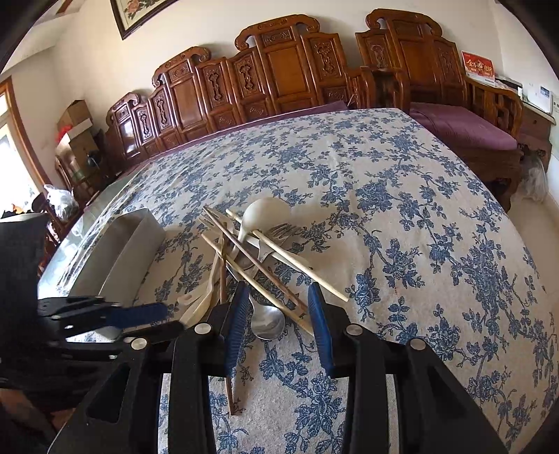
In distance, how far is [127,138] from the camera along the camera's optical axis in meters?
1.410

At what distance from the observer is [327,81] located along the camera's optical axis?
38.25 inches

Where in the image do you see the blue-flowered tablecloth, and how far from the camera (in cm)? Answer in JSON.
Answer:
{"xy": [402, 217], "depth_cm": 21.9}

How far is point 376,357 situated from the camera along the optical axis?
63mm

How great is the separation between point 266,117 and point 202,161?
77.0cm

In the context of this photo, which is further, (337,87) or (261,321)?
(337,87)

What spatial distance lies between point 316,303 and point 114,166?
2268mm

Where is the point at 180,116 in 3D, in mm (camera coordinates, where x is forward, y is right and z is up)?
(1246, -692, 847)

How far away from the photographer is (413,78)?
0.807 m

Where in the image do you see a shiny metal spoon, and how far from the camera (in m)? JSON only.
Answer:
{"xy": [267, 323], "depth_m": 0.166}

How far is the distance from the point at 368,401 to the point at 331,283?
14.7cm

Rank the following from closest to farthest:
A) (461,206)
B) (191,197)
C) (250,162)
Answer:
(461,206)
(191,197)
(250,162)

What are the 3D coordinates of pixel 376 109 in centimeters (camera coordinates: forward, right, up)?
(52.5, 29.8, 38.6)

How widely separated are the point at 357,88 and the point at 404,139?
0.587m

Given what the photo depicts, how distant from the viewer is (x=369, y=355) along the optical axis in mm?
64

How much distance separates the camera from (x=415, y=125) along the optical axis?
1.292ft

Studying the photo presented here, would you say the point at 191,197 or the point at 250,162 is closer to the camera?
the point at 191,197

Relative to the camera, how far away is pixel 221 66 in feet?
3.338

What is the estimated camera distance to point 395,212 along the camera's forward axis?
0.227 m
